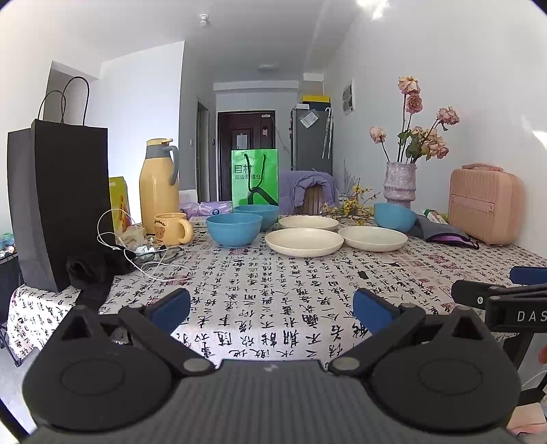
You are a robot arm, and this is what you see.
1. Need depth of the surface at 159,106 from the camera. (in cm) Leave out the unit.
266.5
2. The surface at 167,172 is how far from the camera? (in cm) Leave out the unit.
73.4
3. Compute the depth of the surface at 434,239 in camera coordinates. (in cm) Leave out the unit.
64.3
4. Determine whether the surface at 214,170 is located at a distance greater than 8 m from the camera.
nope
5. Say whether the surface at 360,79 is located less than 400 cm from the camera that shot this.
yep
